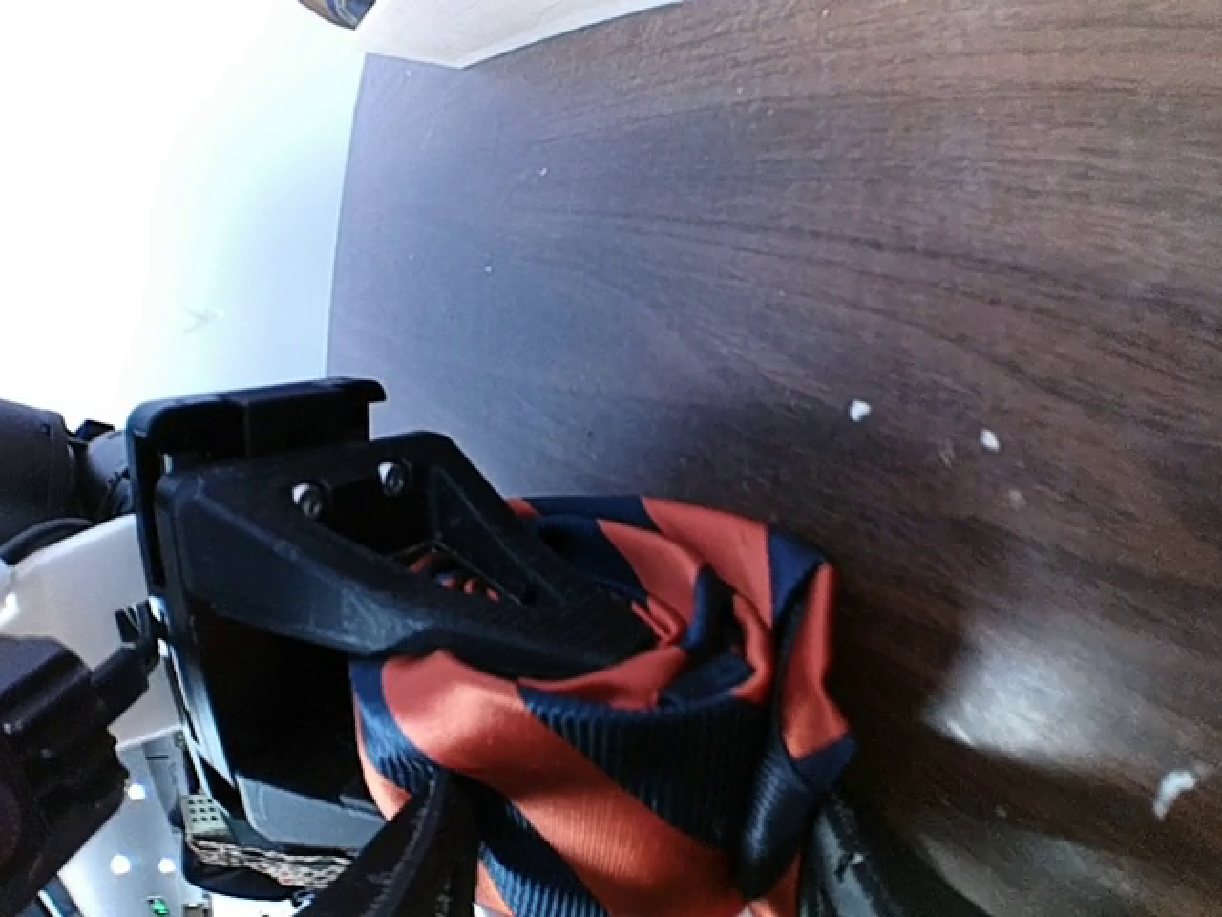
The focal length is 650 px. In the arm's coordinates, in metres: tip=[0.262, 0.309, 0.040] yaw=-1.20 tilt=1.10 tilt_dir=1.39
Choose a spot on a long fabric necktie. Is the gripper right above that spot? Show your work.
Long fabric necktie: pixel (652, 784)
Spot straight below the gripper: (762, 760)
Offset right in the image ≈ 0.020 m, after correcting for the viewing angle (in raw pixels, the point is left of the landing spot)
Offset up in the image ≈ 0.014 m, after correcting for the viewing angle (in raw pixels, the point is below the landing spot)
Image right, in the arm's axes = (cos(yaw), sin(yaw)) = (cos(-1.20), sin(-1.20)) = (0.362, -0.932)
Image up, in the arm's axes = (-sin(yaw), cos(yaw)) = (0.932, 0.362)
Move = offset right × image right + offset up × image up = 0.020 × (0.362, -0.932) + 0.014 × (0.932, 0.362) = (0.020, -0.014) m
Goal = tip + move = (0.262, 0.309) + (0.020, -0.014) = (0.282, 0.295) m
Distance to move = √(0.020² + (-0.014)²) = 0.024 m
Lined up (within 0.02 m)? 0.024 ≥ 0.02, so no
